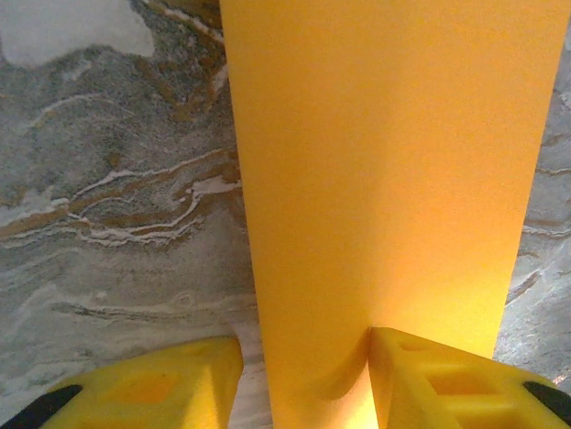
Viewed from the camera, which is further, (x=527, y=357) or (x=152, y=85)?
(x=527, y=357)

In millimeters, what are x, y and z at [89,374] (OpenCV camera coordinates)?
(-37, 30, 68)

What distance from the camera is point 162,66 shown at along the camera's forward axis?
0.204 feet

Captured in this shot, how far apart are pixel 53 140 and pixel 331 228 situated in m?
0.056

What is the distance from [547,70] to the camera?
0.090 m

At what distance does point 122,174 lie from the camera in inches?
2.63

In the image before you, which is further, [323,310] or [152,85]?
[323,310]

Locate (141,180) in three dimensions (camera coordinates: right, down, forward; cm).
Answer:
(-2.7, -0.6, 6.8)

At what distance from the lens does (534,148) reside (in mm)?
100

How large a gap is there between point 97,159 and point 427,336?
0.337 ft

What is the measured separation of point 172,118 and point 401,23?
48 mm

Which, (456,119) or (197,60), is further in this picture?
(456,119)

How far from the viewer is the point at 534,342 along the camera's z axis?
0.477 feet

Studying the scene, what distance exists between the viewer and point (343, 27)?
0.066 meters

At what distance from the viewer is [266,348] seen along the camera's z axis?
0.299 ft

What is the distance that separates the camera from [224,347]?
84 millimetres

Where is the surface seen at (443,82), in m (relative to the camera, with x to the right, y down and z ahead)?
(0.035, -0.029, 0.079)

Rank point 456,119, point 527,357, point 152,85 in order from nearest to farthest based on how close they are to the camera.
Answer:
point 152,85 < point 456,119 < point 527,357

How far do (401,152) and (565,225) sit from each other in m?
0.084

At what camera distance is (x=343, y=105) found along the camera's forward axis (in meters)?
0.071

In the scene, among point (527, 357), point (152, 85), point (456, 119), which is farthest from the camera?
point (527, 357)

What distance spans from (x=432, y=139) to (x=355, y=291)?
0.041m
